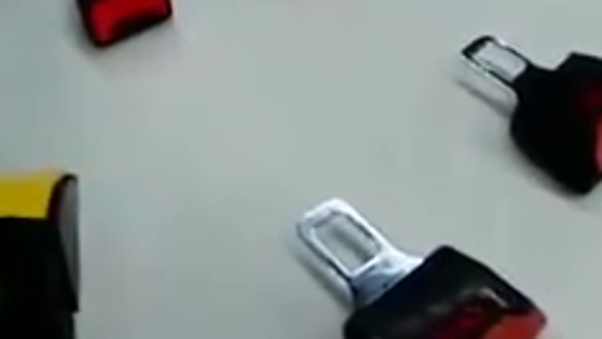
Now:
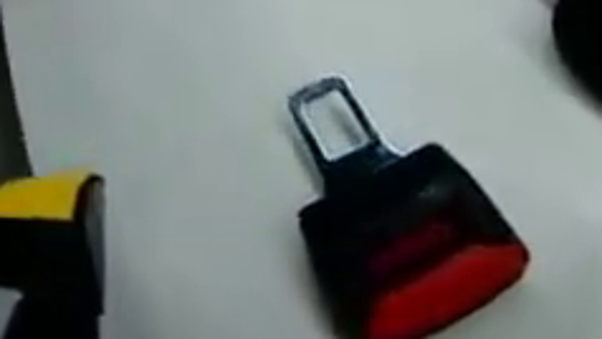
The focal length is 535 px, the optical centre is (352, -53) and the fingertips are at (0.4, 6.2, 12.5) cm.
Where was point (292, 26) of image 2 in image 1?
[274, 156]
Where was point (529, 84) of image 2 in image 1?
[498, 181]
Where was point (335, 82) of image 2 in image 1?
[337, 208]
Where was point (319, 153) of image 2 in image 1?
[340, 270]
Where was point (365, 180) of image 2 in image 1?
[391, 286]
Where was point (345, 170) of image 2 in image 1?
[369, 282]
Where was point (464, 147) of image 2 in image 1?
[458, 244]
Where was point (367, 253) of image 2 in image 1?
out of view
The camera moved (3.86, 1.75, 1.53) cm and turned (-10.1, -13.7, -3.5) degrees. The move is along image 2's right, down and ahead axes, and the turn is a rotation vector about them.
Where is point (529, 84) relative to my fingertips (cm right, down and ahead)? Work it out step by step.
Same point in image 1: (498, 181)
Lens distortion: significant, but it mostly cancels in the depth
Without the rotation = (498, 181) rotated by (10.1, 13.7, 3.5) degrees = (621, 104)
Shift in x = 621 - 529 = 92 px
Pixels from centre = 621 - 352 = 269 px
Depth = (focal length * move right - pixels from centre * move ahead) / shift = (535 * 3.86 - 269 * 1.53) / 92 = (2065.1 - 411.57) / 92 = 1653.53 / 92 = 18.0 cm
Right of the camera ~ 6.3 cm
Down from the camera ~ 4.9 cm
From the fingertips = (right, down, depth) - fingertips = (6.3, 4.9, 18.0) - (0.4, 6.2, 12.5) = (5.9, -1.3, 5.5) cm
Would closing now pinch that exact spot? no
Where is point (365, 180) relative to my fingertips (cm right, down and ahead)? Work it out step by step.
Same point in image 1: (391, 286)
Lens distortion: significant, but it mostly cancels in the depth
Without the rotation = (391, 286) rotated by (10.1, 13.7, 3.5) degrees = (497, 182)
Shift in x = 497 - 365 = 132 px
Pixels from centre = 497 - 352 = 145 px
Depth = (focal length * move right - pixels from centre * move ahead) / shift = (535 * 3.86 - 145 * 1.53) / 132 = (2065.1 - 221.85) / 132 = 1843.25 / 132 = 14.0 cm
Right of the camera ~ 0.4 cm
Down from the camera ~ 6.5 cm
From the fingertips = (right, down, depth) - fingertips = (0.4, 6.5, 14.0) - (0.4, 6.2, 12.5) = (0.0, 0.3, 1.5) cm
Would closing now pinch that exact spot? maybe
